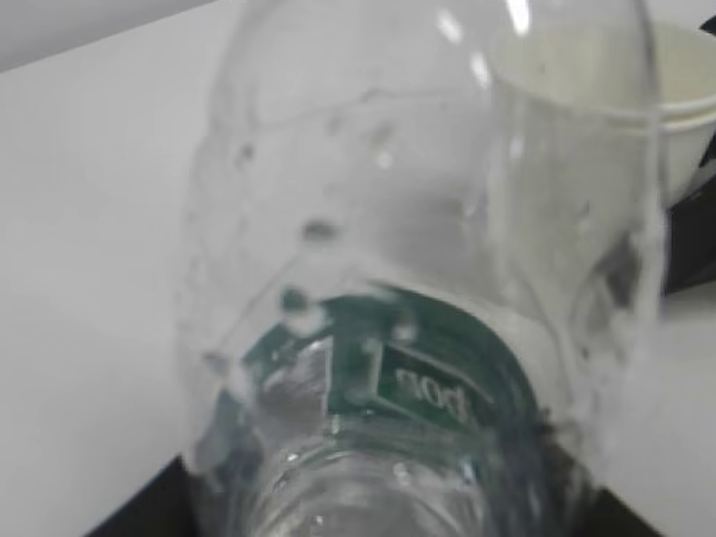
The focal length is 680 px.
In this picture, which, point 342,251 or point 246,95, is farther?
point 246,95

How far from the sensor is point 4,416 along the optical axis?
0.203 m

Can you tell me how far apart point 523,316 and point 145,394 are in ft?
0.421

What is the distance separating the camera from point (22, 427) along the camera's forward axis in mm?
200

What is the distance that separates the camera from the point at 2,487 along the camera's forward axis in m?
0.184

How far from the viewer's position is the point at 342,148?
0.327m

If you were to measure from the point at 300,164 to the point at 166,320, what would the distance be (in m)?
0.110

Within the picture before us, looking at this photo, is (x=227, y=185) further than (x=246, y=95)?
No

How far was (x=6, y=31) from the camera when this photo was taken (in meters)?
0.428

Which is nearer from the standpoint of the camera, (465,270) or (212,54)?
(465,270)

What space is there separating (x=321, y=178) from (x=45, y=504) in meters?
0.174

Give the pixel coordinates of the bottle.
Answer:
(408, 305)

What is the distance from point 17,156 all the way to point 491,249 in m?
0.222

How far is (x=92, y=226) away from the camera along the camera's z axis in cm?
27.9

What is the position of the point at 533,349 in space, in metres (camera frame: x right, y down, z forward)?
(0.058, 0.027, 0.227)

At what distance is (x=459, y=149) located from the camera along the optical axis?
0.324m

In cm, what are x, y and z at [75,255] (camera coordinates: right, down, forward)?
(-10.7, -0.5, 26.3)

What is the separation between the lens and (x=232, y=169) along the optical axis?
312mm
